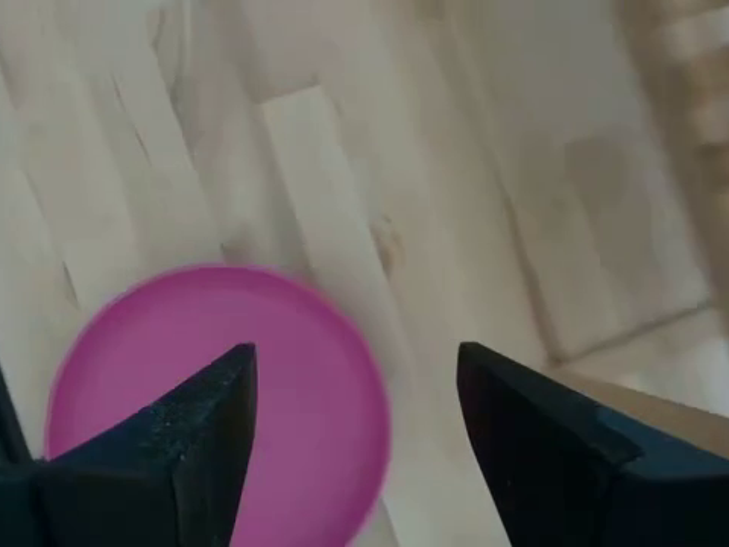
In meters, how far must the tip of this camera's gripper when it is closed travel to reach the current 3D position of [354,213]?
0.21

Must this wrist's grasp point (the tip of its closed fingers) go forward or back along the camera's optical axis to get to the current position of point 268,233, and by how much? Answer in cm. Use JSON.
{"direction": "forward", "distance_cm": 19.1}

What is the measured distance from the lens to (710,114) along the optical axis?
0.35 meters

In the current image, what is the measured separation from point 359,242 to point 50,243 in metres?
0.19

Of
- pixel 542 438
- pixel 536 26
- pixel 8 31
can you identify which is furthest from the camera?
pixel 536 26

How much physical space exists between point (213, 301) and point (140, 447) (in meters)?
0.23

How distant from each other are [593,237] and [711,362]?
0.379 ft

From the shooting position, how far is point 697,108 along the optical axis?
352 millimetres

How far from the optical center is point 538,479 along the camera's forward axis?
7.8 cm

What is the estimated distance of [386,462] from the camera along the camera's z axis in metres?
0.29

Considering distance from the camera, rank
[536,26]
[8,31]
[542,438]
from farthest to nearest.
[536,26]
[8,31]
[542,438]

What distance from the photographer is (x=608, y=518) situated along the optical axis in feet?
0.21

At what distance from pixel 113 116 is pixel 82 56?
41 mm

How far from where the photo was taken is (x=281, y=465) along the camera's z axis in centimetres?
29.5

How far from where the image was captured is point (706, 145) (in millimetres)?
352

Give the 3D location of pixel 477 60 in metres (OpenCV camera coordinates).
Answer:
(0.072, -0.138, 0.327)

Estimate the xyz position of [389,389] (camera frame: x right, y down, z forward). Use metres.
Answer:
(0.015, 0.073, 0.310)

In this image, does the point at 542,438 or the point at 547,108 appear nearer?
the point at 542,438

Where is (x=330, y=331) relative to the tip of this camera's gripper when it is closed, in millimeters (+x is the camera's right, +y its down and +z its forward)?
(-21, 16, 186)

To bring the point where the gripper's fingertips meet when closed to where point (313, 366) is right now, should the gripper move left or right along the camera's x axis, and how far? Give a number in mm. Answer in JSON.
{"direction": "left", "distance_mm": 31}

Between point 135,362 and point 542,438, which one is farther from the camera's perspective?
point 135,362

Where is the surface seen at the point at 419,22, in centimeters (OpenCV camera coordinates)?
(3.5, -16.2, 32.1)

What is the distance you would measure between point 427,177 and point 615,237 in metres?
0.13

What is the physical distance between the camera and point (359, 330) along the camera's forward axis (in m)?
0.30

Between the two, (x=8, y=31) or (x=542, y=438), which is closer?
(x=542, y=438)

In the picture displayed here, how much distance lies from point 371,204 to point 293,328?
0.09m

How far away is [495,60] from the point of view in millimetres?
329
